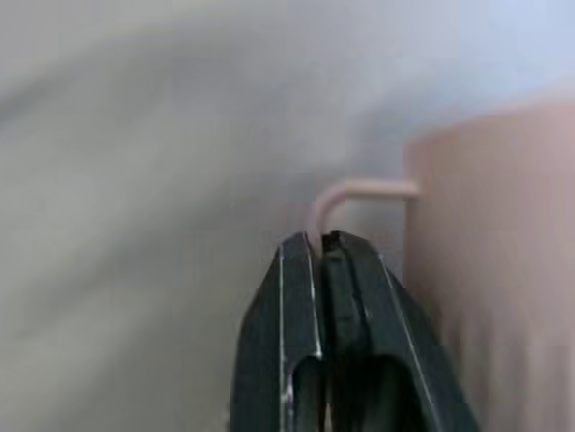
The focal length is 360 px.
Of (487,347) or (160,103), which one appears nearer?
(487,347)

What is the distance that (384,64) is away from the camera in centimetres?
13.7

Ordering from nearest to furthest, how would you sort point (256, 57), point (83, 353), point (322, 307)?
point (322, 307)
point (83, 353)
point (256, 57)

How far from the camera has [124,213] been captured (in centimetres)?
9.9

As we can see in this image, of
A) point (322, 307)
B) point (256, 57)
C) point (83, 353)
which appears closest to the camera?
point (322, 307)

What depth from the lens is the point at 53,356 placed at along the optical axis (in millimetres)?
87

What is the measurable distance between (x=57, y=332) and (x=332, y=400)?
71 mm

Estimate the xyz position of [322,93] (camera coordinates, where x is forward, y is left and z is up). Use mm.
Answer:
(126, -14, 44)

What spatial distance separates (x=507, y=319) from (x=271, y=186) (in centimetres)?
7.1

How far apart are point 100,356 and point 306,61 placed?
0.113 m

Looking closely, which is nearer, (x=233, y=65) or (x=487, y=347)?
(x=487, y=347)

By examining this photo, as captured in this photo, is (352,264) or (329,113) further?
(329,113)

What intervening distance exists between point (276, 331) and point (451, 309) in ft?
0.133

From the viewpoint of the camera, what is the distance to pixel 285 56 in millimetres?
125

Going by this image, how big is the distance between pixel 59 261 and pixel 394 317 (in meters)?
0.084

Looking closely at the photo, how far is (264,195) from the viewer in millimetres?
110

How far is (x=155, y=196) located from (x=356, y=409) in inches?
2.98

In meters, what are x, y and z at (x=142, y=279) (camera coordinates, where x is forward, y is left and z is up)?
(0.096, 0.038, -0.017)

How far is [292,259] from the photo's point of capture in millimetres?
72

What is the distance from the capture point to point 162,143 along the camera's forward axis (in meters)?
0.107

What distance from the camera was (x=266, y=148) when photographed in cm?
11.5

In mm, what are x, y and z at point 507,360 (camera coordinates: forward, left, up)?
(66, -42, -27)

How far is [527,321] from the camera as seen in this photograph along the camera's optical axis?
0.065 meters
